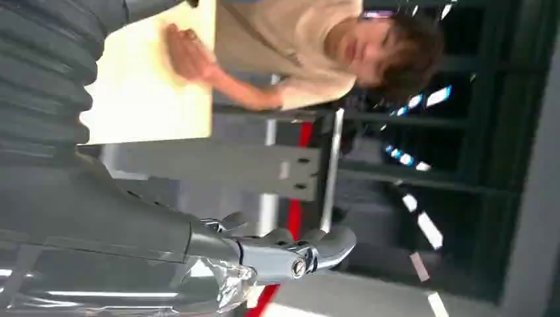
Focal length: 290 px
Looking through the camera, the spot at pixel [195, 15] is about 607 mm away.
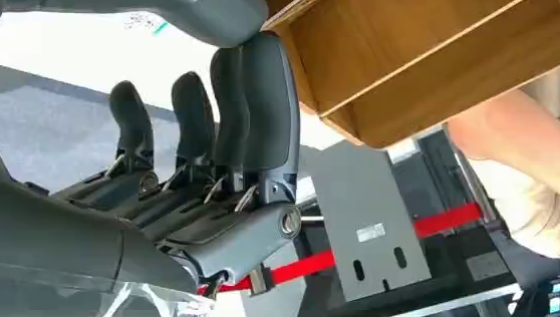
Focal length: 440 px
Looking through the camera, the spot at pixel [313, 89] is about 195 mm away.
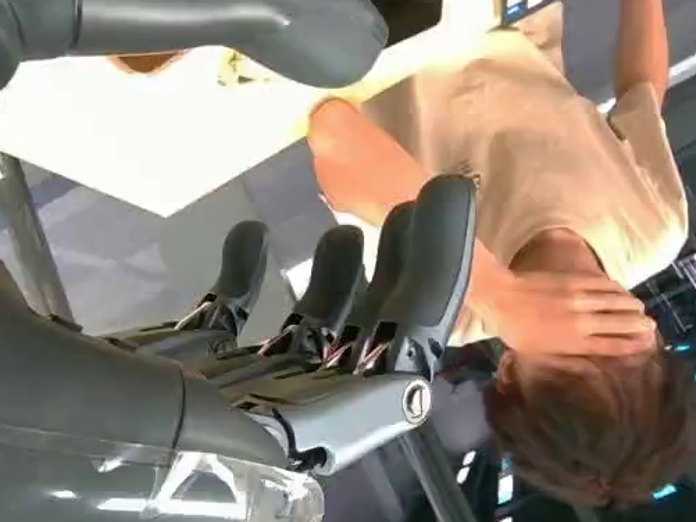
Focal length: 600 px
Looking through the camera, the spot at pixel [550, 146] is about 761 mm away.
